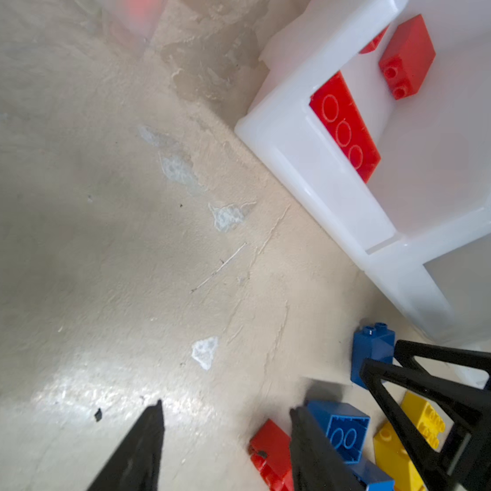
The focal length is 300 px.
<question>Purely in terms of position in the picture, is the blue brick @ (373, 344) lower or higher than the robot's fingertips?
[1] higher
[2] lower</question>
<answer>[1] higher</answer>
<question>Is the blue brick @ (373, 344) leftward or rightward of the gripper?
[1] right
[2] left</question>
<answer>[1] right</answer>
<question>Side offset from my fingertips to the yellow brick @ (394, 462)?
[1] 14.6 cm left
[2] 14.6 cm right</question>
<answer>[2] 14.6 cm right</answer>
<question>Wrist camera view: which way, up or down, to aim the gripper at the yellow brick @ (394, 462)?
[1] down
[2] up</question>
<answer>[1] down</answer>
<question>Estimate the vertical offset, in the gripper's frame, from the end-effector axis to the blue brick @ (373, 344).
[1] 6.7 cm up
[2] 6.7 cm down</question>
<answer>[2] 6.7 cm down</answer>
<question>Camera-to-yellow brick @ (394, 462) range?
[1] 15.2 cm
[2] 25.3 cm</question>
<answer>[2] 25.3 cm</answer>
